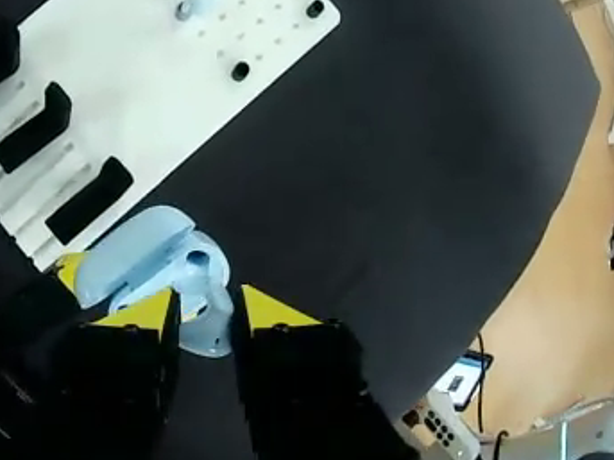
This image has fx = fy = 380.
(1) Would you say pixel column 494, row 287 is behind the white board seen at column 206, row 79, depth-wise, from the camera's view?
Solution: Yes
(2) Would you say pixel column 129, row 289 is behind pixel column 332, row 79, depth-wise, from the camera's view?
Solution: No
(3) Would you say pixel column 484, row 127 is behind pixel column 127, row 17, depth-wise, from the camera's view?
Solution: Yes
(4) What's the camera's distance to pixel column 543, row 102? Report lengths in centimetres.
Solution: The z-distance from the camera to pixel column 543, row 102 is 37.7 centimeters.
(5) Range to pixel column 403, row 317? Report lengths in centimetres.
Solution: The range from the camera to pixel column 403, row 317 is 33.0 centimeters.
